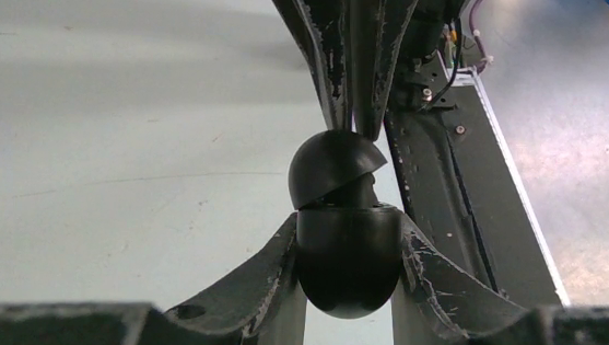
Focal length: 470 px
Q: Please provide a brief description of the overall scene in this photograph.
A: A black, rounded object with a tilted upper part is held between gripper fingers at the bottom of the view, above a pale surface. Other dark fingers extend down from the top towards its upper part. Dark mechanical equipment with cables and a greyish floor are visible on the right.
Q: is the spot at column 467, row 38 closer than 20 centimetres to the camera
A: No
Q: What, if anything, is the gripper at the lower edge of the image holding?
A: It is holding a black, rounded object whose upper part is tilted.
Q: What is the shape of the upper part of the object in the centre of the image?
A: Rounded and dome-like
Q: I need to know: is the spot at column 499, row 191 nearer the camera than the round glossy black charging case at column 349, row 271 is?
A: No
